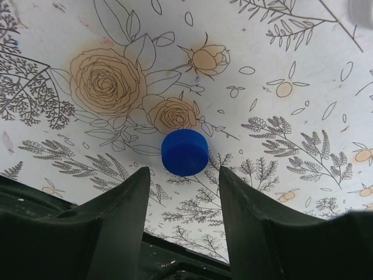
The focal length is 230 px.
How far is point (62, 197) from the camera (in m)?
0.178
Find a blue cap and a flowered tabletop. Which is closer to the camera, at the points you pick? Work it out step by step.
Blue cap: at (185, 152), depth ≈ 13.8 cm
Flowered tabletop: at (280, 53), depth ≈ 11.6 cm
Comparison: 11.6 < 13.8
Closer: flowered tabletop
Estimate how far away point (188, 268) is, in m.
0.263
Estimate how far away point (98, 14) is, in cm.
10.2
